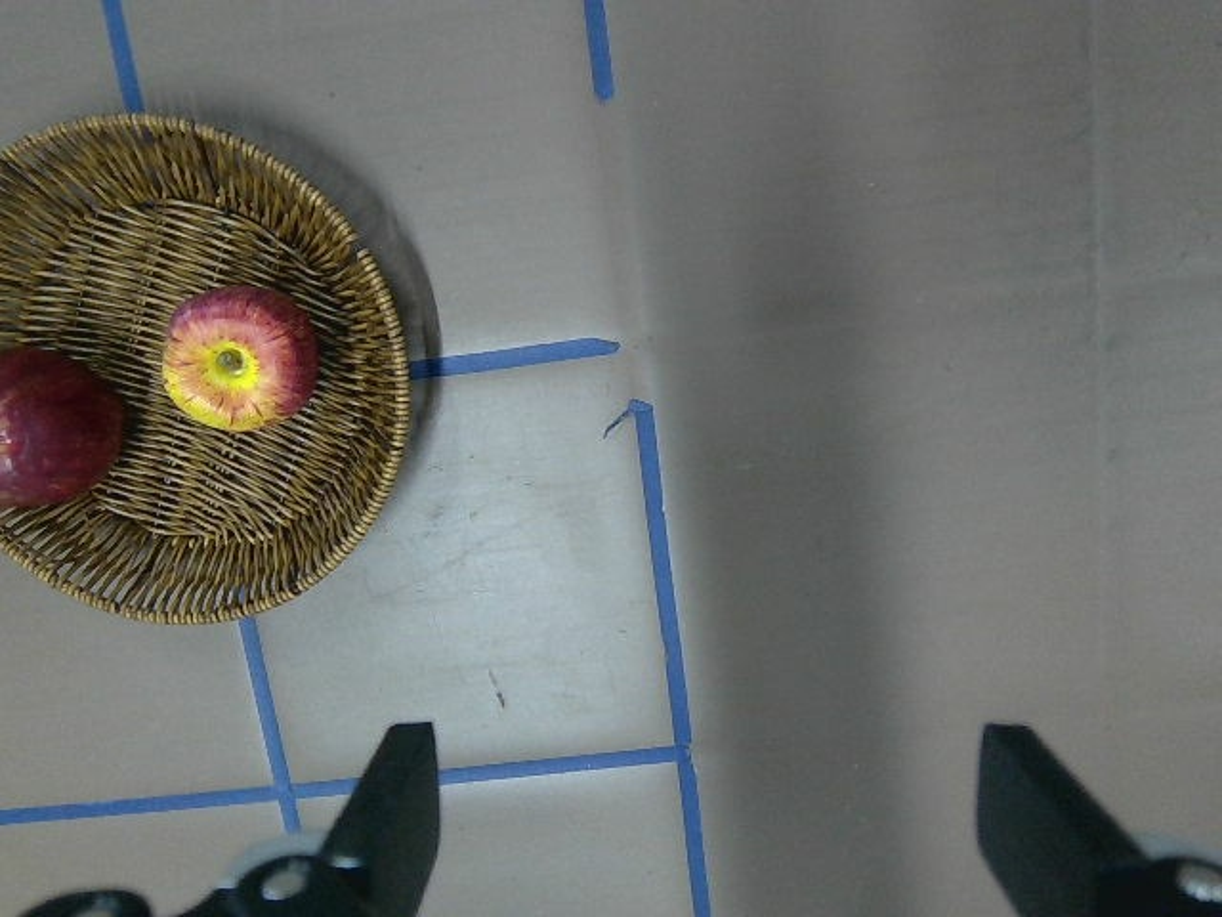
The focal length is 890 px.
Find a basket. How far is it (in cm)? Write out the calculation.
Pixel: (134, 214)
Edges: (204, 127), (204, 621)
Size in the image = 621 − 127 = 494 px
True size ≈ 24.9 cm
Distance = focal length × true size / size in the image = 890 × 24.9 / 494 = 44.9 cm
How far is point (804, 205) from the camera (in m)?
0.454
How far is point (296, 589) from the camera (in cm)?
46.3
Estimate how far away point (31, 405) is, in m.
0.415
